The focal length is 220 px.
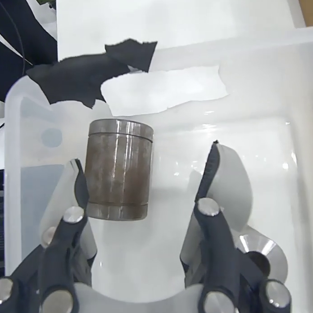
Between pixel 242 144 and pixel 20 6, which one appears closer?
pixel 242 144

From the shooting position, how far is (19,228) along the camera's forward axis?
100mm

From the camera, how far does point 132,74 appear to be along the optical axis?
0.103m

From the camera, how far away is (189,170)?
0.607 ft

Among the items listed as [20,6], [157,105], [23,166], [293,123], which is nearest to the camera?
[23,166]

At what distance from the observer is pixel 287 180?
171mm

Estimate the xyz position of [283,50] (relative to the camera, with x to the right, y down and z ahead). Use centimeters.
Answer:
(5.6, -4.7, 9.5)

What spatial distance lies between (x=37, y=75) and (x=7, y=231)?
0.077 m

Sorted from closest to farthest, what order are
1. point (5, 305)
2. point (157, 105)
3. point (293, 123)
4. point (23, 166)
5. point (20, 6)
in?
point (5, 305) → point (23, 166) → point (157, 105) → point (293, 123) → point (20, 6)

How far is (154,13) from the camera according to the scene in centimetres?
21.0

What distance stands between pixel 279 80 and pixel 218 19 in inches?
4.38

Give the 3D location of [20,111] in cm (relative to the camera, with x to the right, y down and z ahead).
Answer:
(-7.2, -2.4, 11.0)

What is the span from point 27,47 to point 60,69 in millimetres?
685

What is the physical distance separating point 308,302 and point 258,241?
0.304 ft

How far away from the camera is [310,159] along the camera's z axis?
167 mm

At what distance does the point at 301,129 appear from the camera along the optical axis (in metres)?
0.170

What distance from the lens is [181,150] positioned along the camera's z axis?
0.617 ft

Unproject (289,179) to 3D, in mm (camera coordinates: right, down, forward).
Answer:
(105, 18, 171)

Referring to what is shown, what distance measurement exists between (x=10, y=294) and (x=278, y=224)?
0.580ft

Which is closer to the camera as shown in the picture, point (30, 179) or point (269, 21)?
point (30, 179)

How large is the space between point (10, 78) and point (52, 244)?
2.345ft

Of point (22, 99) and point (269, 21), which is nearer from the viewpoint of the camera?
point (22, 99)

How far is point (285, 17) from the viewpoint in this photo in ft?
0.607
